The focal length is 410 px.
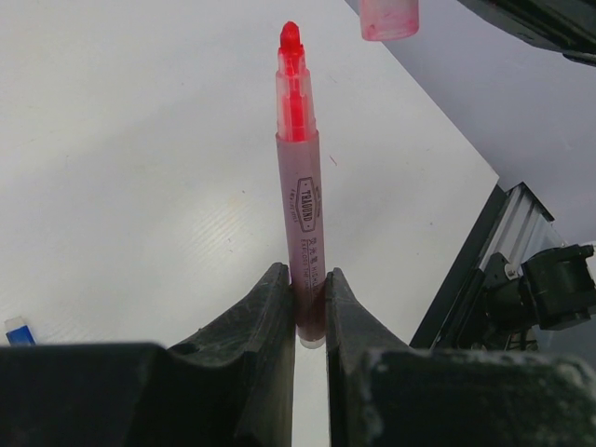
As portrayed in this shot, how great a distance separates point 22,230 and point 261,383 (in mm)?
312

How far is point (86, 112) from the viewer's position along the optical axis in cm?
37.8

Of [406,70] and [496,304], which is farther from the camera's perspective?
[406,70]

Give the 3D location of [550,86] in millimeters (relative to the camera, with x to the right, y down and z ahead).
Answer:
(396, -216, 606)

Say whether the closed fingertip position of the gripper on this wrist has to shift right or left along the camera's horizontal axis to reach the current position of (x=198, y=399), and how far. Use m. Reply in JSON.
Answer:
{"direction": "left", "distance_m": 0.017}

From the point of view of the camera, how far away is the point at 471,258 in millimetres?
563

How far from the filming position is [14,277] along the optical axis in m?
0.298

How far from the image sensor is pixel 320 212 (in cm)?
11.4

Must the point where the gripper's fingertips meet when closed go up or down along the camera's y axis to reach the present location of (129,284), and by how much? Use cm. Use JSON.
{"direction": "down", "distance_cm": 3.1}

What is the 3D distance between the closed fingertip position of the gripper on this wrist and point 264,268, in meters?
0.252

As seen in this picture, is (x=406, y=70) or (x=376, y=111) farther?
(x=406, y=70)

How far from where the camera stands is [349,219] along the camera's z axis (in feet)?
1.568

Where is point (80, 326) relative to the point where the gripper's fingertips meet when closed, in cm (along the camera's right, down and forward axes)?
(-16.4, 5.7, 15.4)

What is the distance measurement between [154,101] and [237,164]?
10.3 centimetres

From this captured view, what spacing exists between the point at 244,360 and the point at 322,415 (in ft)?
1.096

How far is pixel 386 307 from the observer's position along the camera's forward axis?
1.471ft

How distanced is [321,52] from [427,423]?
0.625m

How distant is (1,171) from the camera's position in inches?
12.75

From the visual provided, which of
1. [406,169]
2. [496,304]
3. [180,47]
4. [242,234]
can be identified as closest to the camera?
[242,234]

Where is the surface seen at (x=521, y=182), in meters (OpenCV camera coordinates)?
(0.409, -0.074, 0.714)

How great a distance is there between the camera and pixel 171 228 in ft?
1.210

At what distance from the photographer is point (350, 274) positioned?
17.48 inches

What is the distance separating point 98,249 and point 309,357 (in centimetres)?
20.6

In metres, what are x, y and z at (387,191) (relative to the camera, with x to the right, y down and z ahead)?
(0.120, -0.043, 0.533)

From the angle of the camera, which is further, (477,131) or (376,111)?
(477,131)

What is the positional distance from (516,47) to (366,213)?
385 mm

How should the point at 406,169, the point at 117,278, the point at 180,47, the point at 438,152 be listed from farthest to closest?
the point at 438,152
the point at 406,169
the point at 180,47
the point at 117,278
